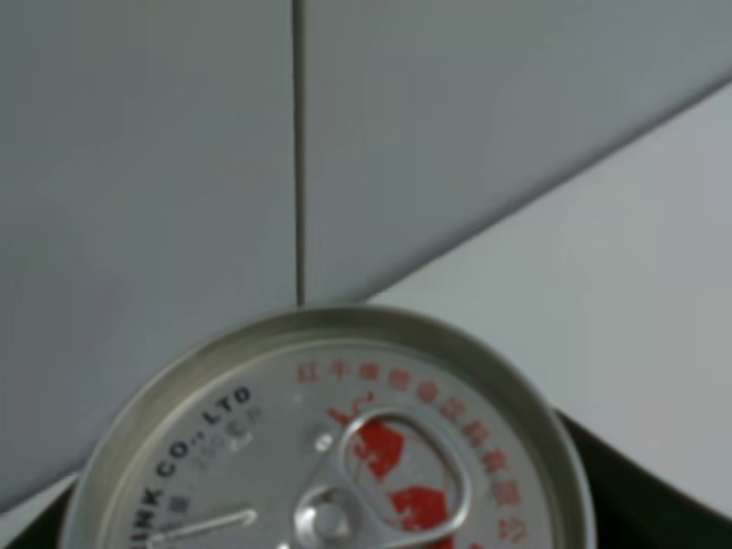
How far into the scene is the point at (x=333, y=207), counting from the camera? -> 23.0 centimetres
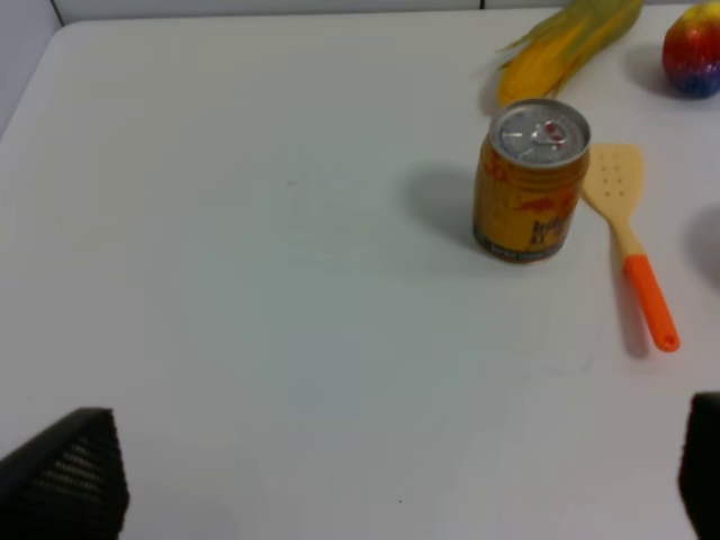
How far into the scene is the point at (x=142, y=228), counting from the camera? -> 47.9 centimetres
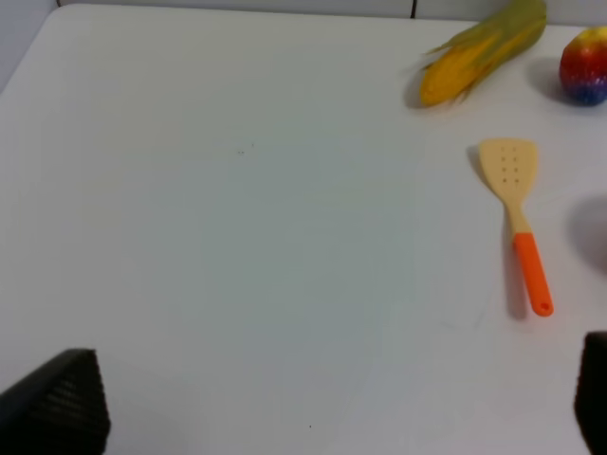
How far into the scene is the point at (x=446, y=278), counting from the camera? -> 41.7 centimetres
